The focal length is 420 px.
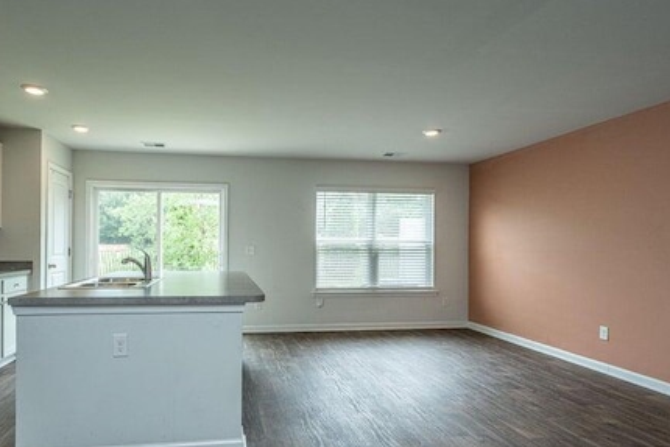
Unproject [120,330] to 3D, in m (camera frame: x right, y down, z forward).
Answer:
(-1.16, 0.58, 2.11)

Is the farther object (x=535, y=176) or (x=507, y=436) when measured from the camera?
(x=535, y=176)

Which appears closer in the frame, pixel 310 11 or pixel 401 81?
pixel 310 11

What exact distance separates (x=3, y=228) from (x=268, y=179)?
311cm

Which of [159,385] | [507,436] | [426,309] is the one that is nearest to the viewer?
[159,385]

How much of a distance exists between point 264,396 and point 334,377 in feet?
2.56

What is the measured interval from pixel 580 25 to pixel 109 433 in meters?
3.33

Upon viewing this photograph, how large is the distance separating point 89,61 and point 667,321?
4.81 meters

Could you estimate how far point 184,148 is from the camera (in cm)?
501

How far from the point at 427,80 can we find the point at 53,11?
7.78ft

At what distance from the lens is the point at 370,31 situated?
2.45m

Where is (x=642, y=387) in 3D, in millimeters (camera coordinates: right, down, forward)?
(2563, 1405, 3970)

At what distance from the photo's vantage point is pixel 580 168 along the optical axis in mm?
4720

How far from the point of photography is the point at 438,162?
6324mm

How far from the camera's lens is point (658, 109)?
13.2 feet

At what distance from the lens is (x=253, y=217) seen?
5.56 metres

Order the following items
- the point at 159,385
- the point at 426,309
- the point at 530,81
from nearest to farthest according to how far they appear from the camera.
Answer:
1. the point at 159,385
2. the point at 530,81
3. the point at 426,309

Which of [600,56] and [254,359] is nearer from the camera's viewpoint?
[600,56]

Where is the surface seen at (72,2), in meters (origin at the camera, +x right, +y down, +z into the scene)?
(-1.29, -1.08, 1.96)

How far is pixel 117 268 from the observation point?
16.6 feet

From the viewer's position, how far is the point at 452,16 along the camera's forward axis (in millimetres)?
2339

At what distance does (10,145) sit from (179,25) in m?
3.11

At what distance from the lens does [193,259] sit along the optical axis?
5330 millimetres
